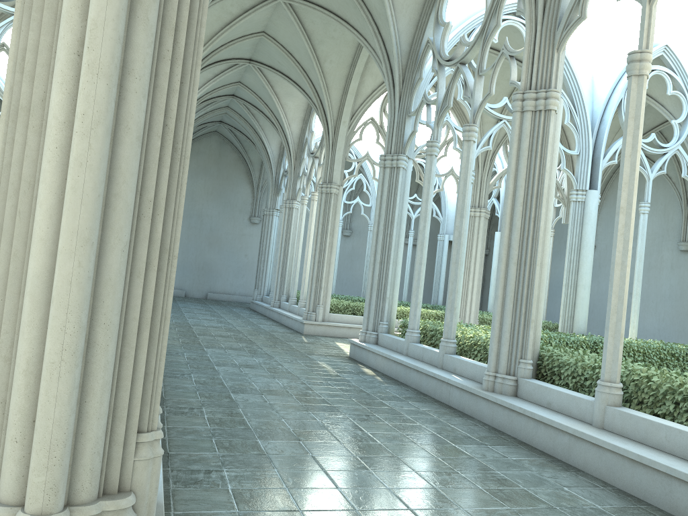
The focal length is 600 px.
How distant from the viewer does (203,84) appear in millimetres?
18613

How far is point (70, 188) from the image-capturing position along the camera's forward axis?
2.06 meters

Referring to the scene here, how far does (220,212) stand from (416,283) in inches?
754

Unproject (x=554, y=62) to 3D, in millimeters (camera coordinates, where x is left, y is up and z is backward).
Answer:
(-2574, 2394, -7282)

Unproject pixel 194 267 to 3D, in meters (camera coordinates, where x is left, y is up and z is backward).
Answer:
(6.89, -0.42, -27.44)

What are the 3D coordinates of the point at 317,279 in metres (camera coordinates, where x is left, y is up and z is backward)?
(0.71, -0.57, -15.99)

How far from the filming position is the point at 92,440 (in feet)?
7.08

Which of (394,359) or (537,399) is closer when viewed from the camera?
(537,399)

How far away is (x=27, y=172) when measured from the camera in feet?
7.16

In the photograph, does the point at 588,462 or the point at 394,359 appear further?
the point at 394,359

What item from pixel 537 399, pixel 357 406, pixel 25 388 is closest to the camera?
pixel 25 388

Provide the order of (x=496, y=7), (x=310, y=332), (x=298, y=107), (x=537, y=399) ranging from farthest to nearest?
1. (x=298, y=107)
2. (x=310, y=332)
3. (x=496, y=7)
4. (x=537, y=399)

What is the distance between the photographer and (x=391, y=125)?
466 inches

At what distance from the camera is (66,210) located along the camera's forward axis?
6.76 feet

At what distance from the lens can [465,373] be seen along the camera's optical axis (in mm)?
8212

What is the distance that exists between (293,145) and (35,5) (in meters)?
18.3

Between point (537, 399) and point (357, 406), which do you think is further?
point (357, 406)

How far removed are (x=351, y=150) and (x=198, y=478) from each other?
2205 centimetres

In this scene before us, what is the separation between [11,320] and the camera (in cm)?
216

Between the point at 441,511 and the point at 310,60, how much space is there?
13.3 metres

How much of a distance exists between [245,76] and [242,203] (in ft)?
31.3

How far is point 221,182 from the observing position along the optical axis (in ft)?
91.3

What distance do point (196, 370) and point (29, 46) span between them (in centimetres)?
678
